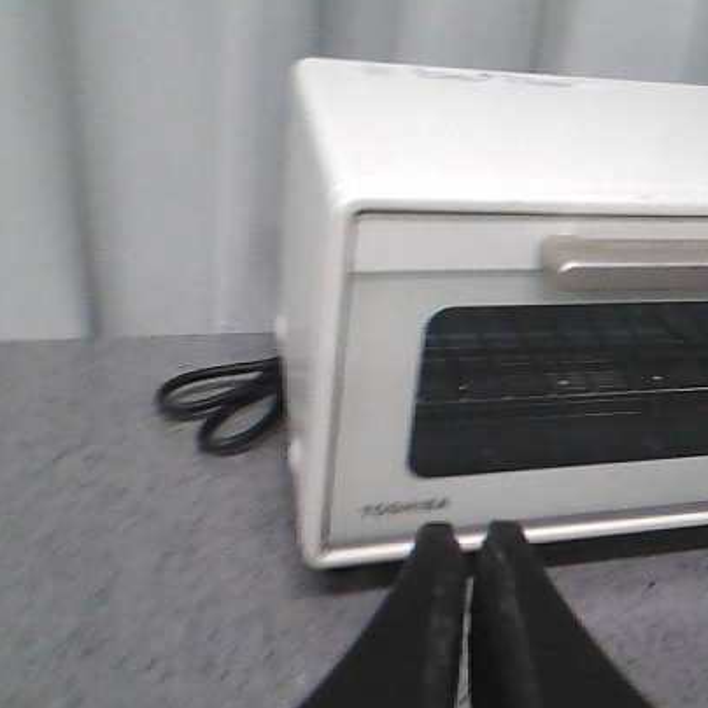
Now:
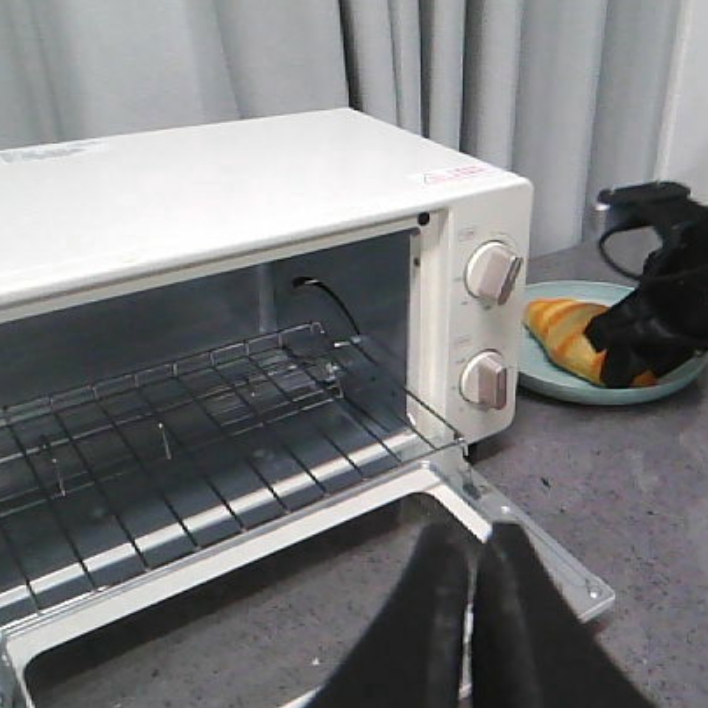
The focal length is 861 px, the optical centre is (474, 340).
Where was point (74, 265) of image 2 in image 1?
[583, 188]
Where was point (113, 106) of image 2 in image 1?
[593, 51]
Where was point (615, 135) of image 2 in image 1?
out of view
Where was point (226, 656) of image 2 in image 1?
hidden
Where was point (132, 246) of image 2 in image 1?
[636, 182]
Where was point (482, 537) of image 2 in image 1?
moved
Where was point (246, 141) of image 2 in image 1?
out of view
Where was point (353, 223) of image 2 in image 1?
out of view
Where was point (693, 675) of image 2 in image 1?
out of view
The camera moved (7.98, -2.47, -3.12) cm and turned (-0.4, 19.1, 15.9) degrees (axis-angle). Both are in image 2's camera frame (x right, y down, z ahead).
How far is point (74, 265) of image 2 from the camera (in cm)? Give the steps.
Match in image 1: (583, 188)
Lens distortion: small
With the camera's turn undone = (583, 188) rotated by (0.4, -19.1, -15.9) degrees = (248, 194)
Shift in x = 248 - 74 = 174 px
Pixels from centre = 248 - 474 = -226 px
Depth = (focal length * move right - pixels from centre * move ahead) / shift = (861 * 7.98 - (-226) * (-3.12)) / 174 = (6870.78 - 705.12) / 174 = 6165.66 / 174 = 35.4 cm
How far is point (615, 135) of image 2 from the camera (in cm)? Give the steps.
Match in image 1: out of view, so can't triangulate
Depth by eye ≈ 97.8 cm
